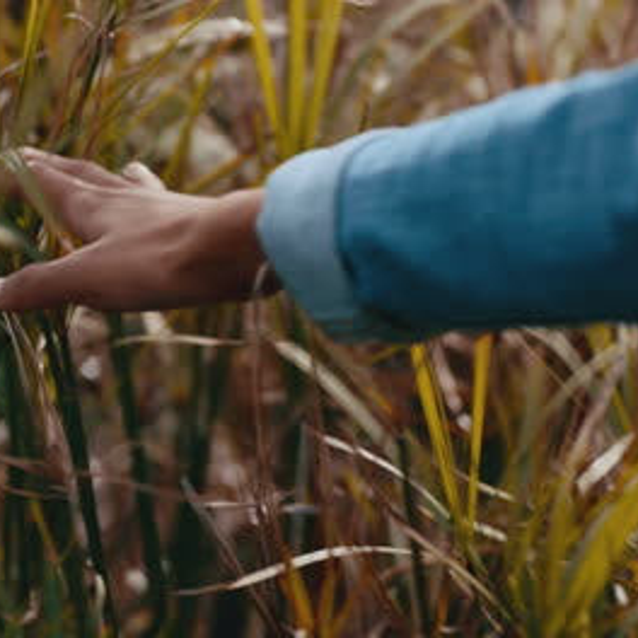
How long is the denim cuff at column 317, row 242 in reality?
0.4 feet
